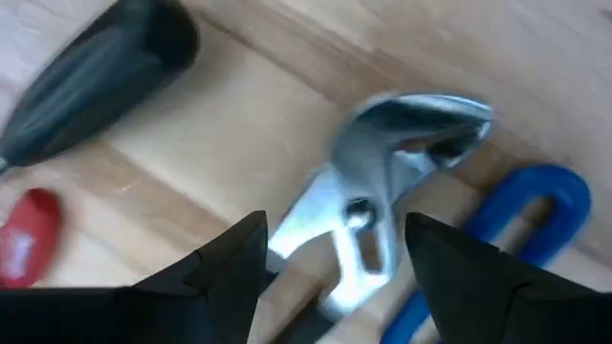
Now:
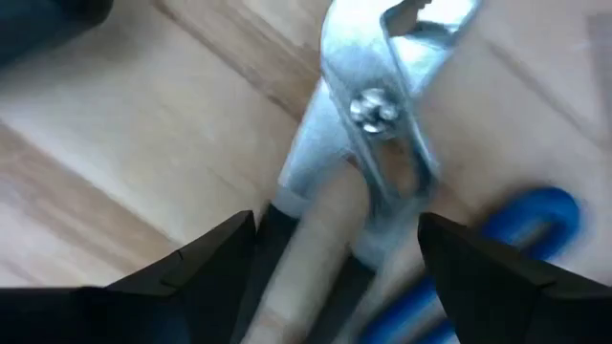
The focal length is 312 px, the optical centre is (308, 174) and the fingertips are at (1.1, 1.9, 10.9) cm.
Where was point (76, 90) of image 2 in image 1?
[176, 123]
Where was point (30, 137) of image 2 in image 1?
[146, 166]
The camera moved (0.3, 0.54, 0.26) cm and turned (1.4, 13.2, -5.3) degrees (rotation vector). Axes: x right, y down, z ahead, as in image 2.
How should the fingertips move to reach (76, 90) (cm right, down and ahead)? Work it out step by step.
Match in image 1: (176, 123)
Lens distortion: small, but the point shifts too little to triangulate reliably
Estimated depth ≈ 10.5 cm
Right of the camera = (x - centre x) · depth / focal length = (76 - 308) · 10.5 / 312 = -7.8 cm
Down from the camera = (y - centre y) · depth / focal length = (90 - 174) · 10.5 / 312 = -2.8 cm
Offset = (right, down, depth) - fingertips = (-7.8, -2.8, 10.5) - (1.1, 1.9, 10.9) = (-8.9, -4.7, -0.4) cm
Between the fingers? no
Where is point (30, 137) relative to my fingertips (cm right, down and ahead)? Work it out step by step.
Match in image 1: (146, 166)
Lens distortion: small
Corrected for the turn = (146, 166) rotated by (-1.4, -13.2, 5.3) degrees = (42, 152)
Parallax in y = 152 - 137 = 15 px
Pixels from centre = 152 - 174 = -22 px
Depth = (focal length · move down - pixels from centre · move ahead) / parallax = (312 · 0.54 - (-22) · 0.26) / 15 = (168.48 - (-5.72)) / 15 = 174.2 / 15 = 11.6 cm
Right of the camera ≈ -10.5 cm
Down from the camera ≈ -1.4 cm
Offset = (right, down, depth) - fingertips = (-10.5, -1.4, 11.6) - (1.1, 1.9, 10.9) = (-11.6, -3.3, 0.7) cm
Between the fingers? no
